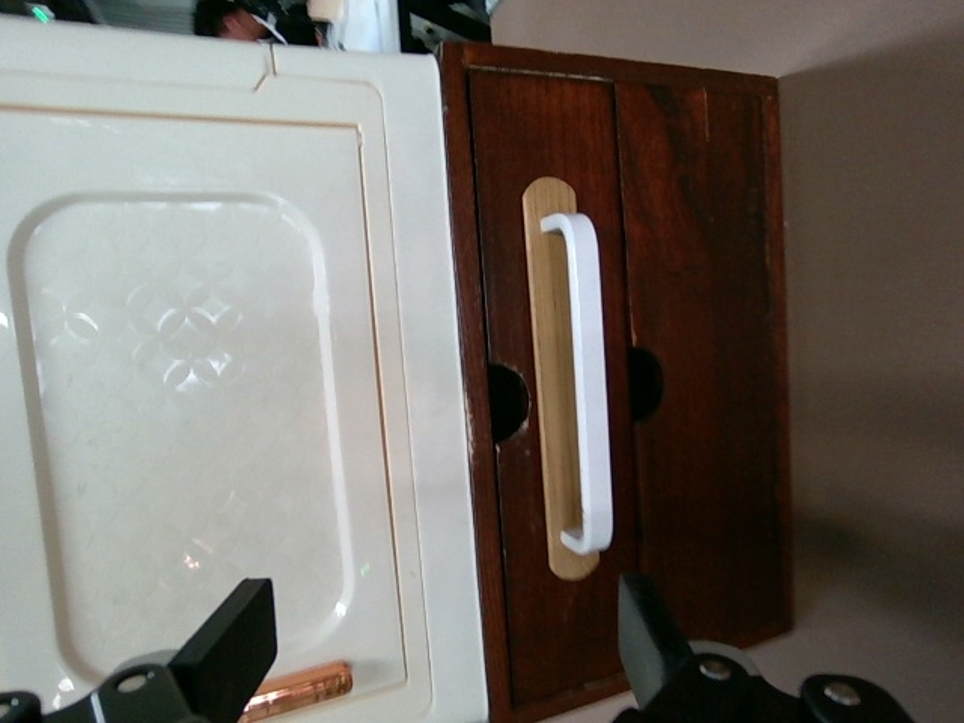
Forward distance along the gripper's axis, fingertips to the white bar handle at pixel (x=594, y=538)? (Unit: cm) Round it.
Looks like 11 centimeters.

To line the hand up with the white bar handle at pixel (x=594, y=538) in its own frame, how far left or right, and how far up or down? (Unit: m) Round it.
Go 0.06 meters right and 0.05 meters down.

